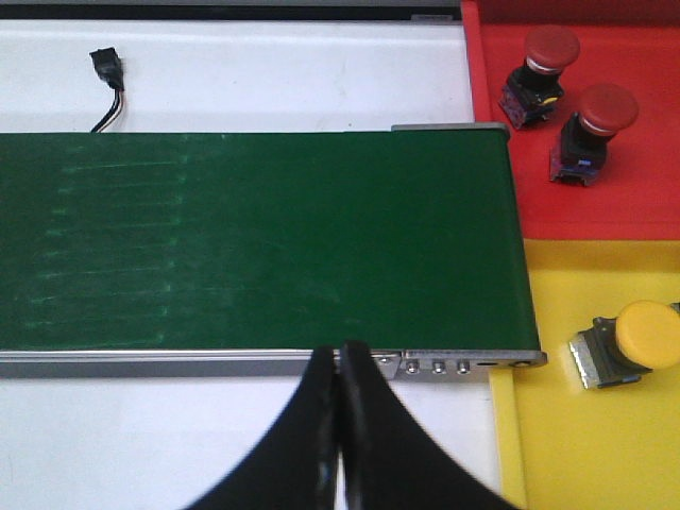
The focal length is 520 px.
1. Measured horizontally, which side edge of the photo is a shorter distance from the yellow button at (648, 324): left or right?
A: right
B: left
A
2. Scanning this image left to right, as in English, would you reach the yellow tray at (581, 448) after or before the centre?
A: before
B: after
B
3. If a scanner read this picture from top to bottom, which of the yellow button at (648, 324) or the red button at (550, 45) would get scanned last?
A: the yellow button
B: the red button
A
